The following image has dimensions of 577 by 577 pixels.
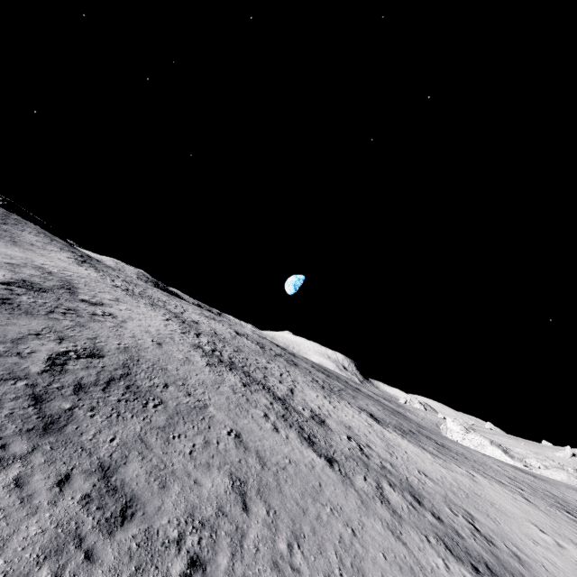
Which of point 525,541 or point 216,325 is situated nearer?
point 525,541

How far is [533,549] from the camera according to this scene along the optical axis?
56.7ft

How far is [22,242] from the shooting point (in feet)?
153

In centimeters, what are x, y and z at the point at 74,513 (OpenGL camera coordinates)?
(-550, -578, -741)

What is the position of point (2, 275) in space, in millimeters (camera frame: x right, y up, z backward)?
(-22650, 1034, -22828)

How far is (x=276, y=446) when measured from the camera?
16.0 m

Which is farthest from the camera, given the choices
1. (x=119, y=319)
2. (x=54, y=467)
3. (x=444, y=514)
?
(x=119, y=319)

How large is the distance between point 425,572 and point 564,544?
16956 mm

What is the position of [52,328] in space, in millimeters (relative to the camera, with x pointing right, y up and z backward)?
(-13930, -2371, -17047)

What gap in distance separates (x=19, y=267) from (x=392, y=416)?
53419 millimetres

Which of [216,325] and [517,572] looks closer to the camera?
[517,572]

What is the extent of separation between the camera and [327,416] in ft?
87.5

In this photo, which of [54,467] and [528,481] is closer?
[54,467]

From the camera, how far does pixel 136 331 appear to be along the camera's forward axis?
24.8 meters

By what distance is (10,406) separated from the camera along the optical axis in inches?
384

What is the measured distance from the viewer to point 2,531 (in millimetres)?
6320

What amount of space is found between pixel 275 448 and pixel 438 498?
1224cm

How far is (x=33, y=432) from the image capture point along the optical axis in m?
9.20

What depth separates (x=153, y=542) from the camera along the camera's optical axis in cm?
767

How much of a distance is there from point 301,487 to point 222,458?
13.1 feet

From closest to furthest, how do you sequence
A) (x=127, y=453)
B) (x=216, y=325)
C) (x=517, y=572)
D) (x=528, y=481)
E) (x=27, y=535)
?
1. (x=27, y=535)
2. (x=127, y=453)
3. (x=517, y=572)
4. (x=528, y=481)
5. (x=216, y=325)

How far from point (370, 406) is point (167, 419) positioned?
4069 cm

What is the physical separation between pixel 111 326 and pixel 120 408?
12.2 m
